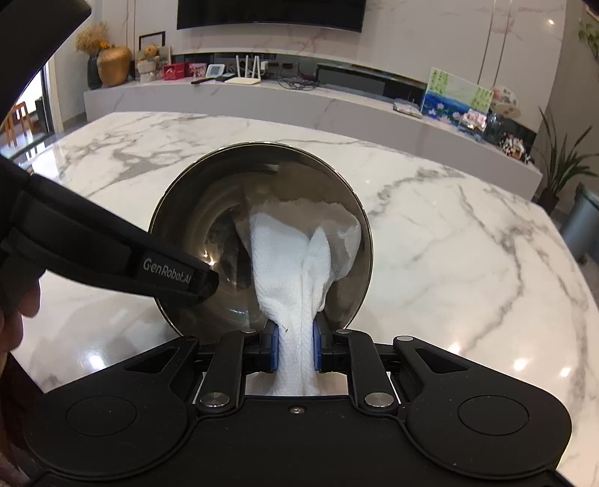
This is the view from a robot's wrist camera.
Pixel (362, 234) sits 0.13 meters from the camera.
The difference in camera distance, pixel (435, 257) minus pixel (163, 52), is -1.21 meters.
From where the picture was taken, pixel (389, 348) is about 0.09 meters away.
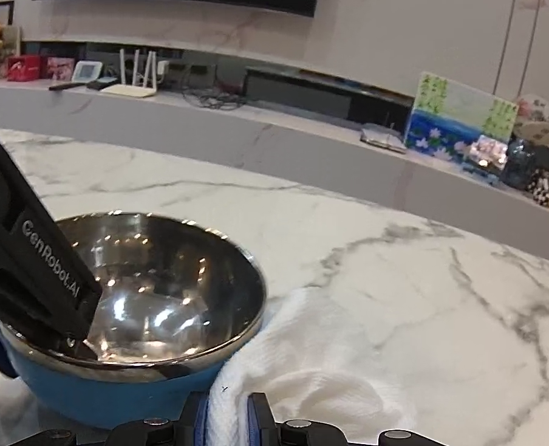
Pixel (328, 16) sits 1.53 meters from the camera.
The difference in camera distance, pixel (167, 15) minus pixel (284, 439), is 1.54 meters.
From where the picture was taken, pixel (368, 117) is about 1.68 meters away.
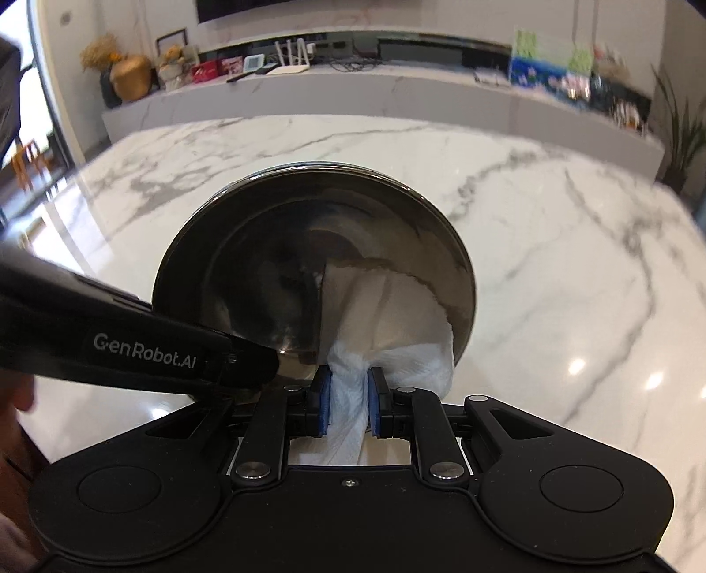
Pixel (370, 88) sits 1.19 meters from the camera.
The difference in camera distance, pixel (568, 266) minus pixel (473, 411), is 0.15 meters.
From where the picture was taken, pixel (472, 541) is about 0.04 meters away.
